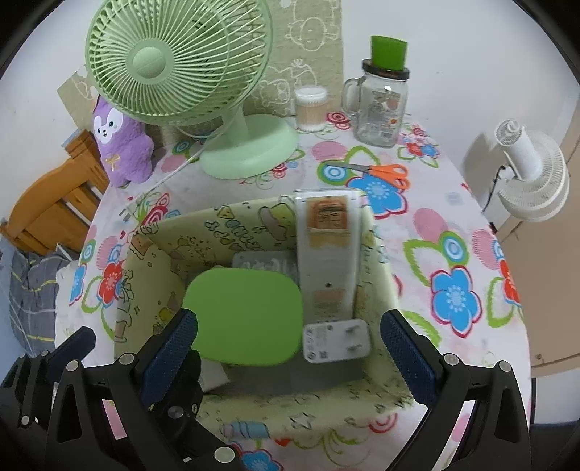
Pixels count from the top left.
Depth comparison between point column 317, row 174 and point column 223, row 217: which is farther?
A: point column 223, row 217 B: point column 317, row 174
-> B
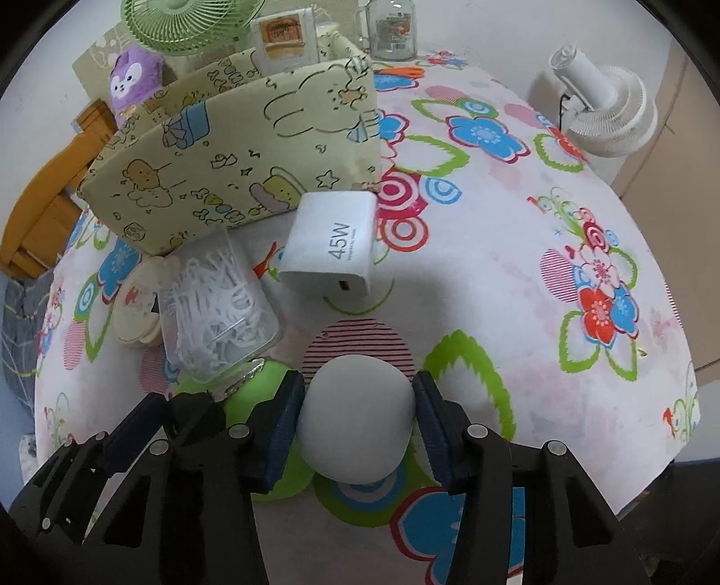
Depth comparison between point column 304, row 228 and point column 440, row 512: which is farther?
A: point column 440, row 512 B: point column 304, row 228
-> B
